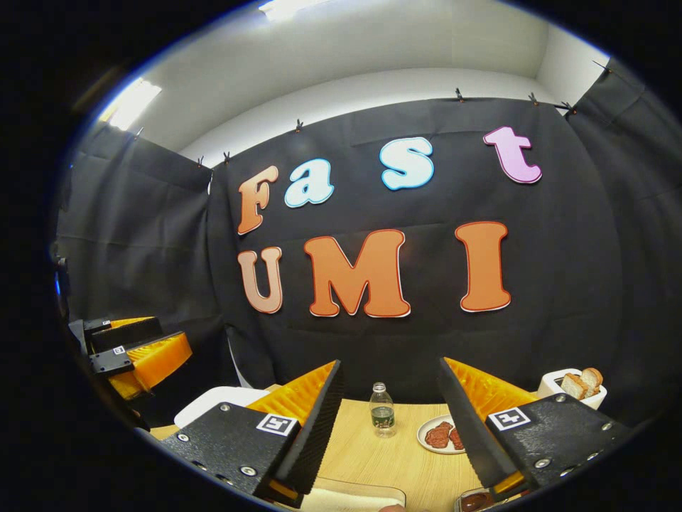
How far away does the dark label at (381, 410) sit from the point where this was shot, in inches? Approx. 17 inches
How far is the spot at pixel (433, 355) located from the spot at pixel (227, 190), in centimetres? Approx. 138 centimetres
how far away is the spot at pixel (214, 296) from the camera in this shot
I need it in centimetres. Approx. 125 centimetres
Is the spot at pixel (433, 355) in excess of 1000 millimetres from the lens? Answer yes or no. No
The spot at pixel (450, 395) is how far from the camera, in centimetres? Approx. 10 centimetres
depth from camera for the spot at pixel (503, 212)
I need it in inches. Approx. 22 inches
